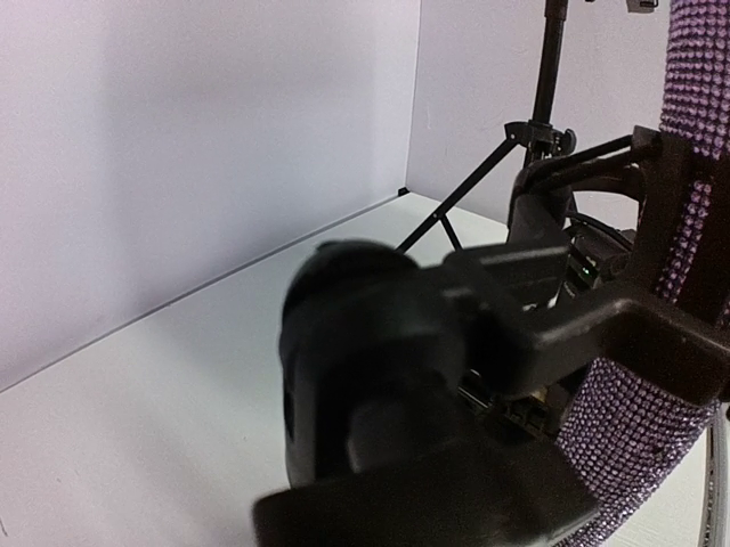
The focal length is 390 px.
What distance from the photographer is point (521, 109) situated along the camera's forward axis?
0.72 metres

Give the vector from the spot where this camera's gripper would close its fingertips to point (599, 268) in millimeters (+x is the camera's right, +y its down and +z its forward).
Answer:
(118, -52, 69)

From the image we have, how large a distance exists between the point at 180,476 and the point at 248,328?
0.22 metres

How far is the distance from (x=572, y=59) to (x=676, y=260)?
0.75 m

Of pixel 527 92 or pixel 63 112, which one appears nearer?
pixel 63 112

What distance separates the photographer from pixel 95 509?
0.25 metres

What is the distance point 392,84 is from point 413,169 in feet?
0.78

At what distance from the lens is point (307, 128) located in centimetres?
64.0

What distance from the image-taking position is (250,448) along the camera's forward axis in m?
0.33

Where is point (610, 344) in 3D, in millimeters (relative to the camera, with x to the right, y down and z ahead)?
(54, 16, 68)

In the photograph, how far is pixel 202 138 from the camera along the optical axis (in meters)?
0.49

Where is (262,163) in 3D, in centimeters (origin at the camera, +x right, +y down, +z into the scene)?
(-14.5, -16.5, 59.5)

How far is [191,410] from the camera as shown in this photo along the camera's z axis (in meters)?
0.36

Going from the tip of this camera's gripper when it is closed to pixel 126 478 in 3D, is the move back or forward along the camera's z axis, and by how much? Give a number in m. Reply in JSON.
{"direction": "forward", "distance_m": 0.191}

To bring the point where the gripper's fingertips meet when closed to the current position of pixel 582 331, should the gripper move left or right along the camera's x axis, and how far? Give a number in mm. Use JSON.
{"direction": "right", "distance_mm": 42}

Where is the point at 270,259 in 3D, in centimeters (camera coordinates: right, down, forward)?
(-13.7, -1.3, 63.2)

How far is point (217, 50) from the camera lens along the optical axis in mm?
449

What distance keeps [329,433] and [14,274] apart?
19.19 inches

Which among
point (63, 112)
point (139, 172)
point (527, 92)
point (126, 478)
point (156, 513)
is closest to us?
point (156, 513)

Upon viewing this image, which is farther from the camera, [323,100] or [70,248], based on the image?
[323,100]

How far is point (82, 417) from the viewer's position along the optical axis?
33.1 centimetres

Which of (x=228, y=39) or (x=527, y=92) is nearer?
(x=228, y=39)

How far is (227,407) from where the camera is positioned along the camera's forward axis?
14.71 inches

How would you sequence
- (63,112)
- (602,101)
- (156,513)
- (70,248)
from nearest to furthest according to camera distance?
(156,513), (63,112), (70,248), (602,101)

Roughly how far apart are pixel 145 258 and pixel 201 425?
0.26 m

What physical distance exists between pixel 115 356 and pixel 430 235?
575 millimetres

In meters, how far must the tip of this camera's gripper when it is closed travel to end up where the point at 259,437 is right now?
0.29
